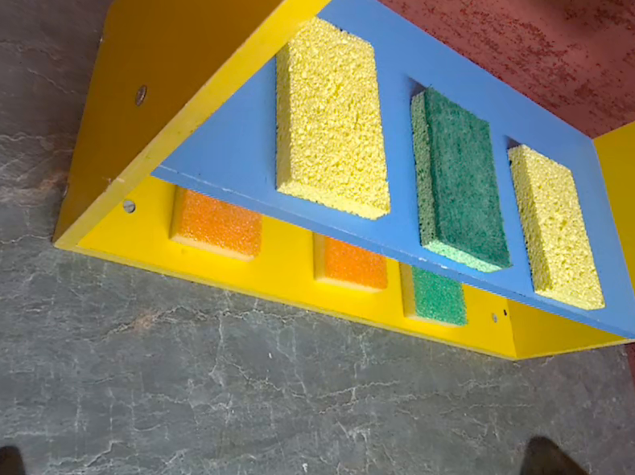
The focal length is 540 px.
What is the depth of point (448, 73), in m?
0.47
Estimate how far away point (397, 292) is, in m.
0.52
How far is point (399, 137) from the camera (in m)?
0.39
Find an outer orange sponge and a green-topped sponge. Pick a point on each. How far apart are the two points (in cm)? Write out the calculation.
Outer orange sponge: at (218, 227), depth ≈ 40.9 cm
Green-topped sponge: at (459, 223), depth ≈ 36.5 cm
Offset in the image plane ≈ 16.7 cm
Depth offset = 40.9 - 36.5 = 4.4 cm
Straight-line distance = sqrt(offset in the image plane^2 + depth offset^2) = sqrt(16.7^2 + 4.4^2) = 17.3 cm
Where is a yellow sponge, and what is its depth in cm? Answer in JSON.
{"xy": [331, 163], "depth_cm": 31.7}
